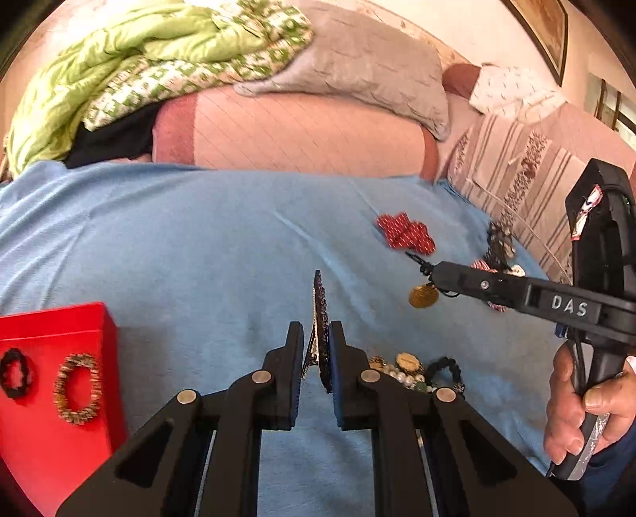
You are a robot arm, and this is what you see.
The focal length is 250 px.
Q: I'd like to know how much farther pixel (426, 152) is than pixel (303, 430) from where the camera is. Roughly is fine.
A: 504mm
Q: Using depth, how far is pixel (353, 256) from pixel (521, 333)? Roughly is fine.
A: 309mm
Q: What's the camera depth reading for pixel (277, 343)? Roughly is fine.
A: 205mm
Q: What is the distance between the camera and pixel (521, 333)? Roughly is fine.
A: 278mm
